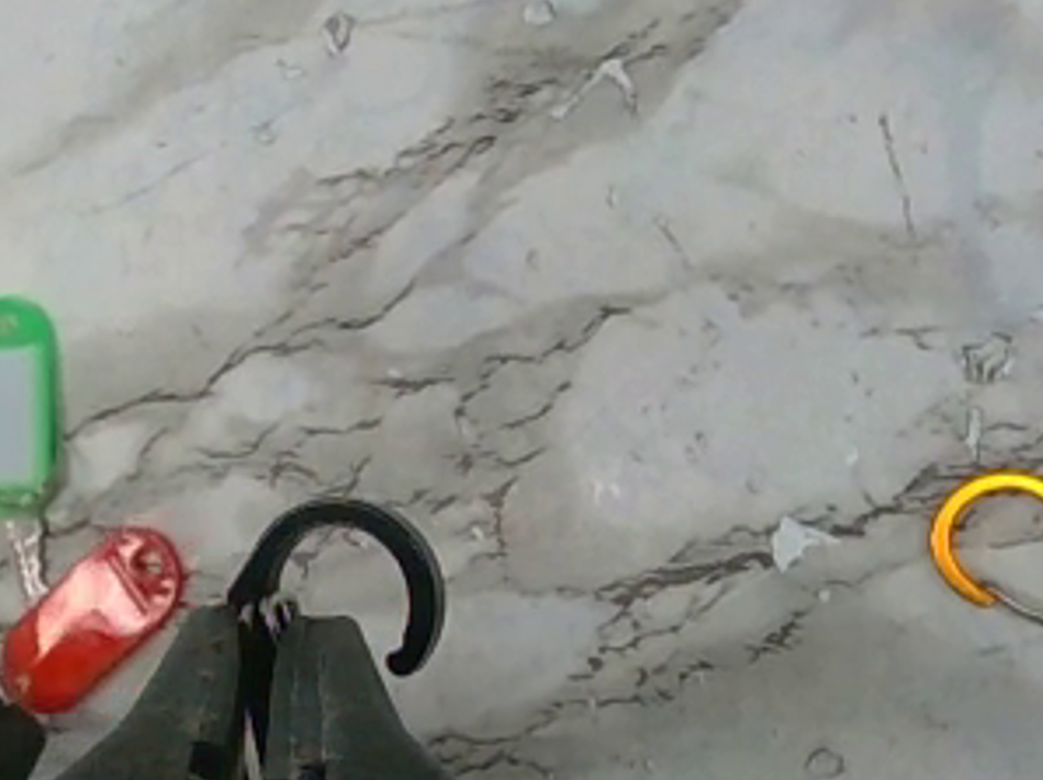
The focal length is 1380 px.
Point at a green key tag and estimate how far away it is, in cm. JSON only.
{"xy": [5, 341], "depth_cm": 30.2}
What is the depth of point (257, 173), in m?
0.283
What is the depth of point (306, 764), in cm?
9.8
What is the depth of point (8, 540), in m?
0.304
